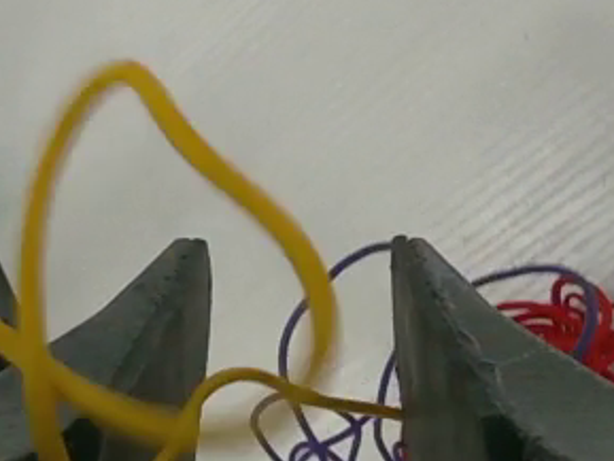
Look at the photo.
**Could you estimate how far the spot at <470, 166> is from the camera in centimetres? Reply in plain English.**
Roughly 28.9 cm.

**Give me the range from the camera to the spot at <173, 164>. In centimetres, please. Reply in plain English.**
Maybe 34.0 cm.

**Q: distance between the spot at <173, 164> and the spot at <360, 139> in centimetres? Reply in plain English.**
That's roughly 7.5 cm.

